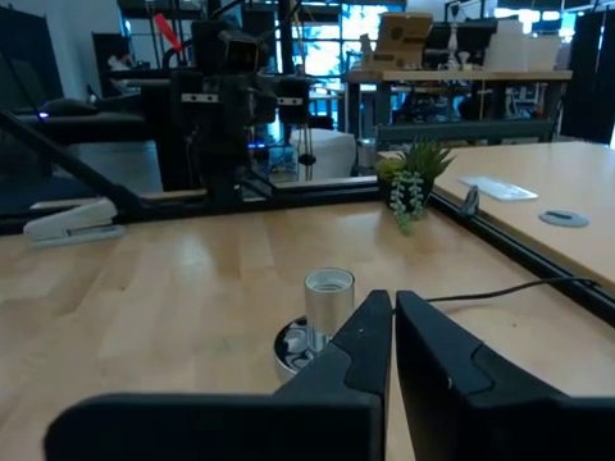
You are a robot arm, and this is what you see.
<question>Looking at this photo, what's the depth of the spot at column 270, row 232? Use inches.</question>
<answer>26.1</answer>
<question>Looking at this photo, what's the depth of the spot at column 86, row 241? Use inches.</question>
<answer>25.9</answer>
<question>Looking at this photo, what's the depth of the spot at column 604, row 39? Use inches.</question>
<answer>97.0</answer>
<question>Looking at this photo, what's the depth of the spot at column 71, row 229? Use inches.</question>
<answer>25.5</answer>
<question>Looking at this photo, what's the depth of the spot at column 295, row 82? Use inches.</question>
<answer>23.9</answer>
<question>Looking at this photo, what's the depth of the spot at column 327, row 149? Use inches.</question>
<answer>83.6</answer>
